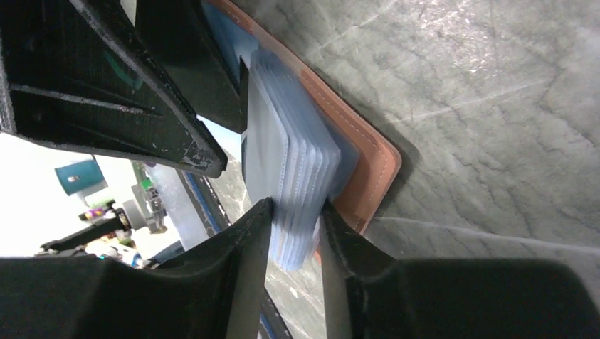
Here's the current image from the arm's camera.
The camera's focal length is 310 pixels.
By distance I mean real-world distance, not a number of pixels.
How far from point (281, 121) is point (284, 247)? Reply in plain English. Going straight from point (284, 247) to point (281, 121) covers 6.3cm.
camera to point (284, 247) distance pls
Reply in plain English. The camera sees point (284, 247) at a depth of 14.7cm.
Estimate the distance that separates point (514, 65) and point (176, 35). Reply in plain English. The segment joining point (514, 65) and point (176, 35) has a length of 15.6cm.
point (514, 65) further than 12cm from cam
Return a boolean. false
What's the depth to point (253, 128)? Reply in plain English. Point (253, 128) sits 15.3cm from the camera.
distance camera point (176, 35)
Reply in plain English. Point (176, 35) appears at a camera distance of 16.4cm.
distance camera point (462, 209)
Reply in plain English. Looking through the camera, point (462, 209) is about 9.7cm away.
Where along the depth axis is point (334, 32), counting from the camera? Reply in plain English. From where the picture was taken, point (334, 32) is about 11.3cm away.
